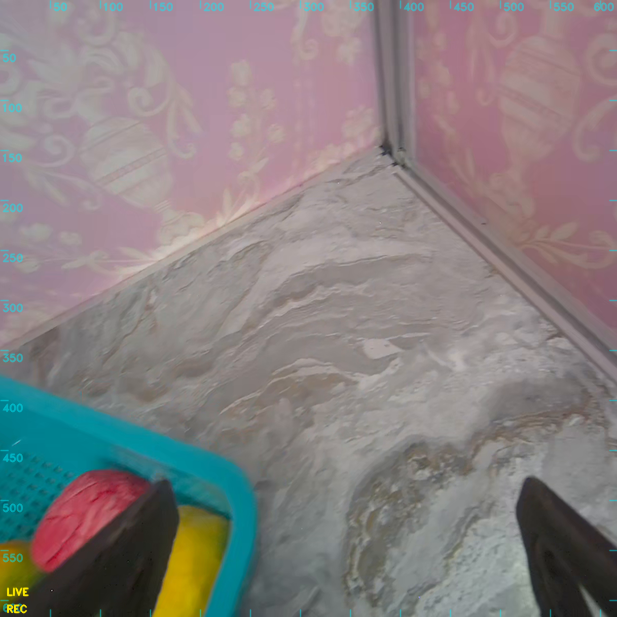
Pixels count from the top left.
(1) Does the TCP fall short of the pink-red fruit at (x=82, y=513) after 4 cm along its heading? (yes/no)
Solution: yes
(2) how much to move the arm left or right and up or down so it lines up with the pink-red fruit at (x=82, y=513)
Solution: The lateral and vertical move bringing the gripper in line with the pink-red fruit at (x=82, y=513) is 17.8 cm left and 14.3 cm down.
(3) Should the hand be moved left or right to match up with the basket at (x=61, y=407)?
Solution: To line up with the basket at (x=61, y=407), the gripper must shift left.
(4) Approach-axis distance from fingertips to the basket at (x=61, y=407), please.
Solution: The approach-axis offset between the TCP and the basket at (x=61, y=407) is 12.3 cm.
